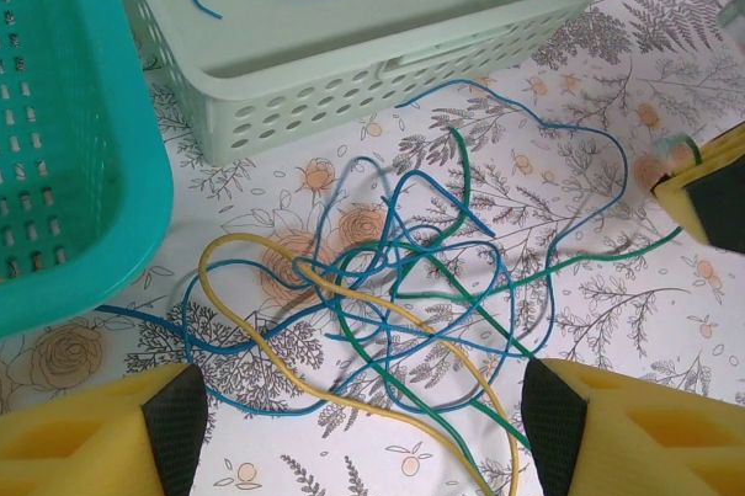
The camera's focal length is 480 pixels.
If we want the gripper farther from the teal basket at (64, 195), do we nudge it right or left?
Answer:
Right.
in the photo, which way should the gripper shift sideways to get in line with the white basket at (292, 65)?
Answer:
Left.
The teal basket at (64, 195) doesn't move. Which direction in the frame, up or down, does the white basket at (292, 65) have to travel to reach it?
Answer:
Down.
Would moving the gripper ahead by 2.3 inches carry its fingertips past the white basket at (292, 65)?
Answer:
No.
